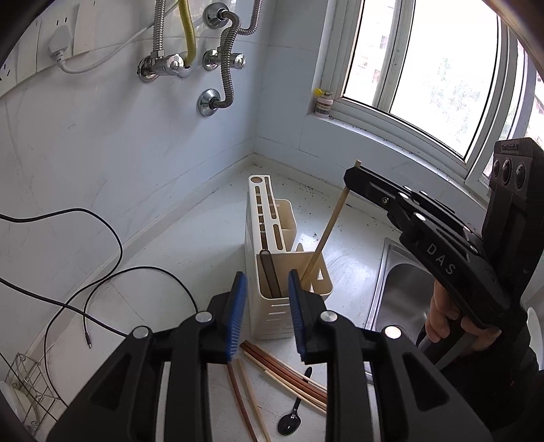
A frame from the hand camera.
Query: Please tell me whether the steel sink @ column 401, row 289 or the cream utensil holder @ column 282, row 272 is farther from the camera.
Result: the steel sink
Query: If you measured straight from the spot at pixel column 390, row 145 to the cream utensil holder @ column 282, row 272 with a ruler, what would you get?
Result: about 455 mm
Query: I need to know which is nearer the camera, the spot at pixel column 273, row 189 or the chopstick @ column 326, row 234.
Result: the chopstick @ column 326, row 234
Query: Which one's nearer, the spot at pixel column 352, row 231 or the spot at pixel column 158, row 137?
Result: the spot at pixel column 158, row 137
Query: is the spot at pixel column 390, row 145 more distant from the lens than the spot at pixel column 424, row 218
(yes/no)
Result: yes
